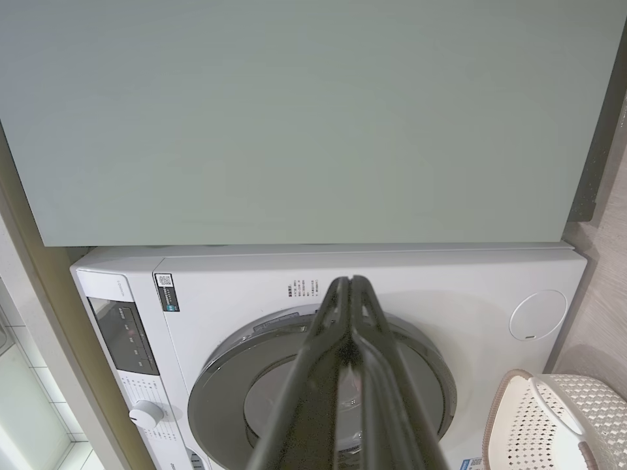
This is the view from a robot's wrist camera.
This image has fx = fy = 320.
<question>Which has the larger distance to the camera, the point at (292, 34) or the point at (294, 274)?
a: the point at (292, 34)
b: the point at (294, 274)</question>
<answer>b: the point at (294, 274)</answer>
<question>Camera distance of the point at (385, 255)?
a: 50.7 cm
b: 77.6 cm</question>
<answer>a: 50.7 cm</answer>
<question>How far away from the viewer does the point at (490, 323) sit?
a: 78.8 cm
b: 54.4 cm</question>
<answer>b: 54.4 cm</answer>
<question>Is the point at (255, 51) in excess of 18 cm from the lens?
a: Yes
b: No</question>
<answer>a: Yes</answer>
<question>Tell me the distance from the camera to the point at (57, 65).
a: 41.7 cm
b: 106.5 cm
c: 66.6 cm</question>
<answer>a: 41.7 cm</answer>
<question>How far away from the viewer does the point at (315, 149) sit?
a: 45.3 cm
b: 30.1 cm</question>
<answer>a: 45.3 cm</answer>
